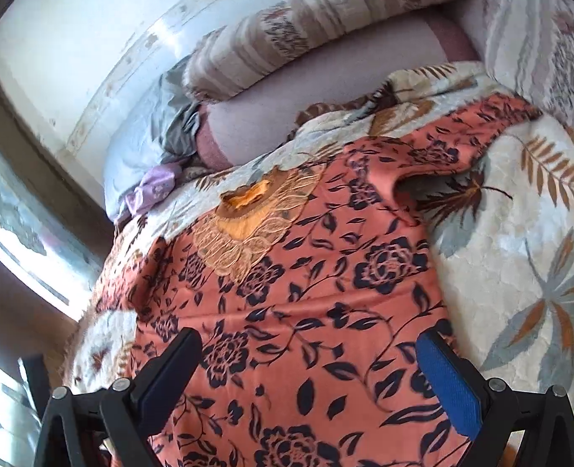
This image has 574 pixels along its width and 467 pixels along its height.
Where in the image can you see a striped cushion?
[554,40]

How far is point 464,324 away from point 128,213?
0.968 meters

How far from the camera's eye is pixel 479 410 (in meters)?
0.046

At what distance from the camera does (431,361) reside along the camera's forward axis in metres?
0.084

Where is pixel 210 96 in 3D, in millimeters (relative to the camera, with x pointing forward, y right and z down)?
(560, -195, -341)

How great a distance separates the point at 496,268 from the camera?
0.159m

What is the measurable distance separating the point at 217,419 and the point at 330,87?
0.618 m

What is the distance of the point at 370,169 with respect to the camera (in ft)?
0.885

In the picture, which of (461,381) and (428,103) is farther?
(428,103)

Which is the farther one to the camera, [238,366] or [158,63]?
[158,63]

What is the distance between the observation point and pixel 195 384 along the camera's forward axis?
8.31 inches

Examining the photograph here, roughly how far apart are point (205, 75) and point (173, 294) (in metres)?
0.469

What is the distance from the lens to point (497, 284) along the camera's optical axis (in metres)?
0.150

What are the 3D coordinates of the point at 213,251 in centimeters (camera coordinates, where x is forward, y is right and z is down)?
(38.5, -11.3, 2.6)

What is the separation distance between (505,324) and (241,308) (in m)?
0.243

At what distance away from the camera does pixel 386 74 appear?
0.465 meters

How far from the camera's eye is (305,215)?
0.315 meters

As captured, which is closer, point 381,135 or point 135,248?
point 381,135
